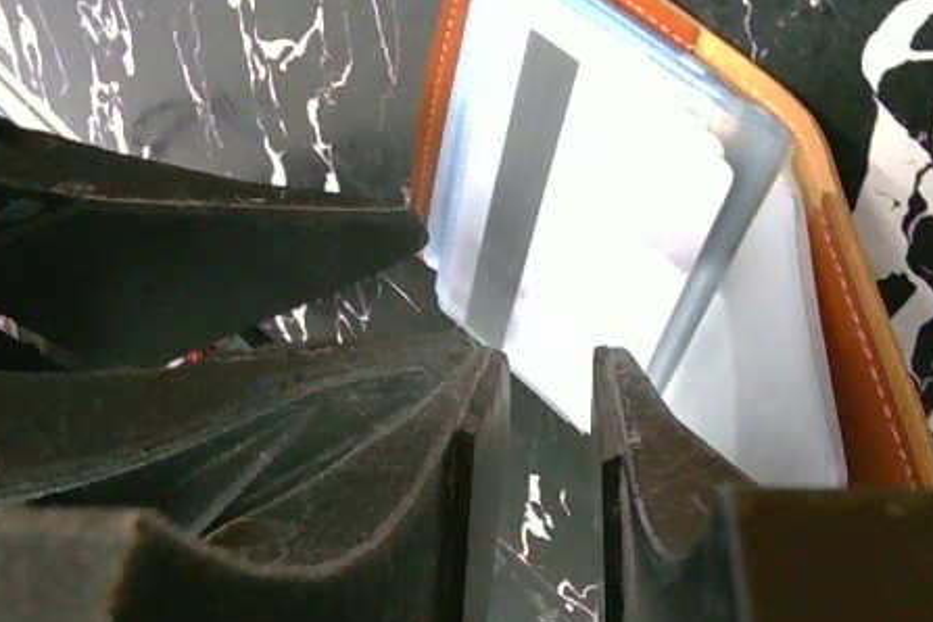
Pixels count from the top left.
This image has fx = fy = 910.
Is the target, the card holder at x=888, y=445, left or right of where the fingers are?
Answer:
right
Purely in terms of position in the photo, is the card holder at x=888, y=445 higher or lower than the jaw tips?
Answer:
lower
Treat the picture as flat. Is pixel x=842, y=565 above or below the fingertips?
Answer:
below
